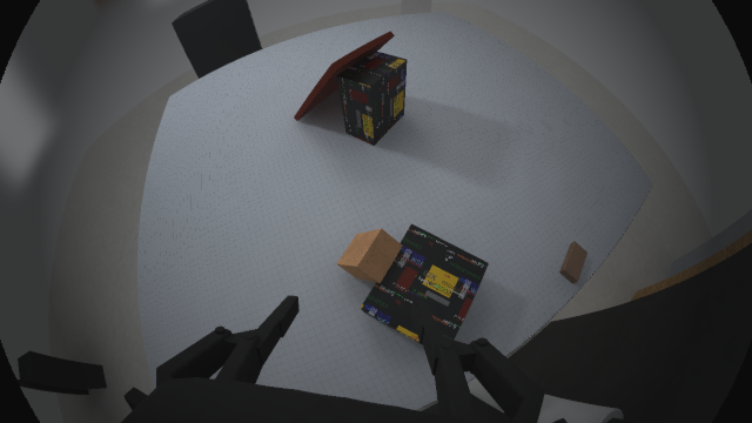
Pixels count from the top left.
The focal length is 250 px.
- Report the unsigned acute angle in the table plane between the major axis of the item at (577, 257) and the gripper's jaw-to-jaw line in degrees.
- 48°.
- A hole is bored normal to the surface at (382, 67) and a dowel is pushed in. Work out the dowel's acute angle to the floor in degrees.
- 89°.
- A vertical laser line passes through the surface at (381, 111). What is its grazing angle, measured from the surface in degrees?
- 0°.
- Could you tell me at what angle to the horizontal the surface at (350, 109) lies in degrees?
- 90°.
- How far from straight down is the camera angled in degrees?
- 28°.
